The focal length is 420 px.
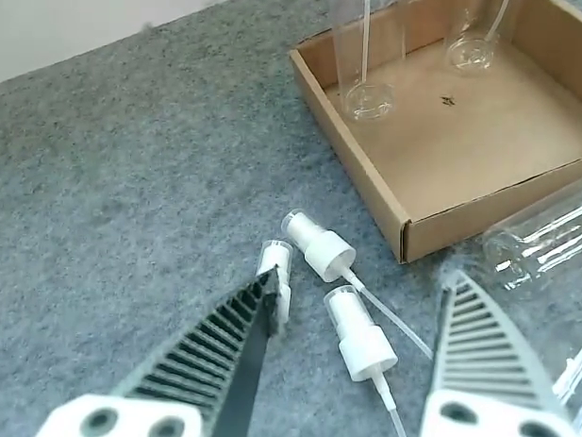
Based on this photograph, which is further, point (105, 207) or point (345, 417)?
point (105, 207)

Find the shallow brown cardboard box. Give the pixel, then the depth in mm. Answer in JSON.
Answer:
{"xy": [478, 153], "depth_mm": 264}

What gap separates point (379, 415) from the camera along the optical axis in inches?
7.73

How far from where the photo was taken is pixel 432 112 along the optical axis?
291 mm

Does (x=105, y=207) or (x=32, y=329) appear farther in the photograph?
(x=105, y=207)

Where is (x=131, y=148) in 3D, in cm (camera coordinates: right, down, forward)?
(-12.4, -5.4, 33.3)

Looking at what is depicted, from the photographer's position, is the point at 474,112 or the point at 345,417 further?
the point at 474,112

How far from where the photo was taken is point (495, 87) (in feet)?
0.959

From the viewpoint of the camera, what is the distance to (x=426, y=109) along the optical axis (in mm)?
293

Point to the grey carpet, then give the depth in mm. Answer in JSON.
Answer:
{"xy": [129, 182], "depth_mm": 311}

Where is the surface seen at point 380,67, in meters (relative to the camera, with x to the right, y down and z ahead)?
(0.058, -0.097, 0.275)

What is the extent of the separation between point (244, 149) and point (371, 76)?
0.329 feet

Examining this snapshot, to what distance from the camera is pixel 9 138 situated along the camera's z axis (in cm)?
36.7

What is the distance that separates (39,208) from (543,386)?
33.1 centimetres

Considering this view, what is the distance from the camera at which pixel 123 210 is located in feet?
0.976

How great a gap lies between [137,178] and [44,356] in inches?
5.15

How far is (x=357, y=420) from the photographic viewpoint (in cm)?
19.7

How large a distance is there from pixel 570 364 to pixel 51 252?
11.96 inches

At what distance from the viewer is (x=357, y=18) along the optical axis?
0.241 m
